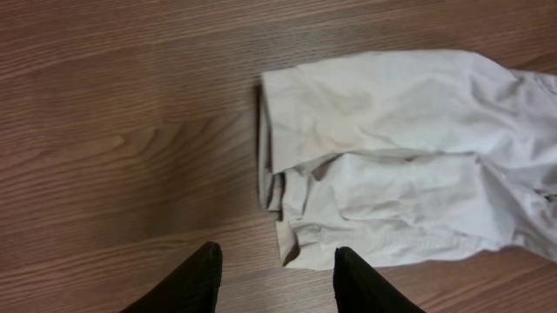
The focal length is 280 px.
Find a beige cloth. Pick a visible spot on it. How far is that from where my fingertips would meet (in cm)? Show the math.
Where the fingertips would meet: pixel (276, 257), depth ≈ 9.5 cm
Beige cloth: pixel (409, 134), depth ≈ 32.8 cm
Forward = object depth - fingertip depth = 32.8 - 9.5 = 23.3 cm
Right of the fingertips ≈ 15.2 cm
Down from the fingertips ≈ -6.1 cm
Total distance = sqrt(forward^2 + right^2 + down^2) = sqrt(23.3^2 + 15.2^2 + (-6.1)^2) = 28.5 cm
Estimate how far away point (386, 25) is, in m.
0.33
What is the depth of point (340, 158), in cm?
32.1
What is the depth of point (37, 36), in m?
0.29
